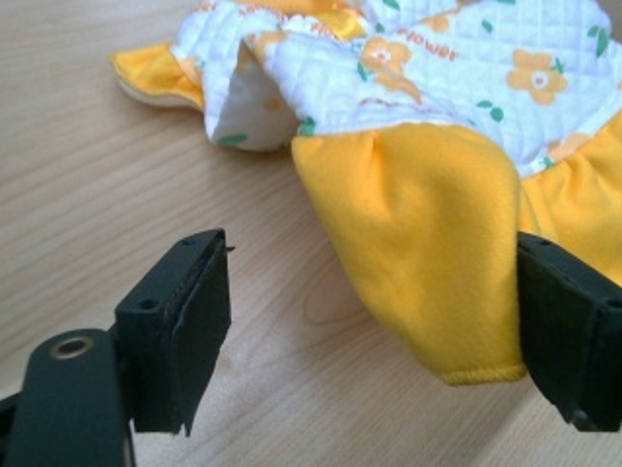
### How far into the scene is pixel <352, 397>, counting from the camera? No need to be exact. Write numbers in words.
One hundred fifty millimetres

### If I drew a straight line from pixel <543, 179> to pixel <259, 94>, how long would it be? No need to be exact. Write numbers in words.
One hundred twenty-four millimetres

### Estimate depth: pixel <308, 257>. No need to be exact. Write numbers in words.
One hundred eighty millimetres

### Say whether pixel <554, 306> sits closer to the lens than pixel <259, 94> does.
Yes

